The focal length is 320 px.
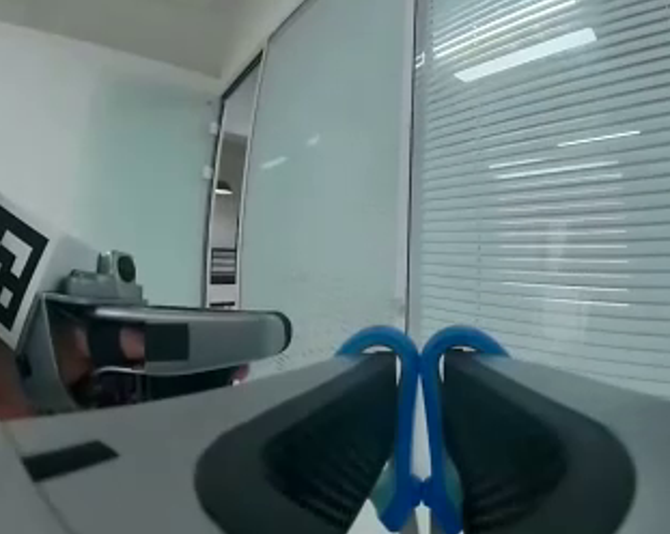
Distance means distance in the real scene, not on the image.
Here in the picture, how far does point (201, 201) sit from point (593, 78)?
2.343 meters

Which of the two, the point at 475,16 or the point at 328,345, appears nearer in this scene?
the point at 475,16

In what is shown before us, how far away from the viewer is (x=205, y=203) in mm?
2272

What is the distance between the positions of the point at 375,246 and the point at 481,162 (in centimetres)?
32.9

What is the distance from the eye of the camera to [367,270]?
812 millimetres

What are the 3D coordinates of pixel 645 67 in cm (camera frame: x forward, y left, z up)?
(27.2, -44.0, 27.2)

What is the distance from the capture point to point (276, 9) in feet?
4.534

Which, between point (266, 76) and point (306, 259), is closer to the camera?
point (306, 259)

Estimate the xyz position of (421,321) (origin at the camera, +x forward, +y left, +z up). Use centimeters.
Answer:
(68.7, -17.9, -12.1)

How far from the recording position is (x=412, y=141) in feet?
2.187

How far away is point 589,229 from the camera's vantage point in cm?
38.8

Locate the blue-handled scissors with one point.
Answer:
[416, 425]

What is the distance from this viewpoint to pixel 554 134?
1.357 ft

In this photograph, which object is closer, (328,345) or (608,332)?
(608,332)

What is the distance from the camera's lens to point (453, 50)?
1.846ft

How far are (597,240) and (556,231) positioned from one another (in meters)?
0.068

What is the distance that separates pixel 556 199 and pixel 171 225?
7.561 ft

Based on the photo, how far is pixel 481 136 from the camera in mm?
533
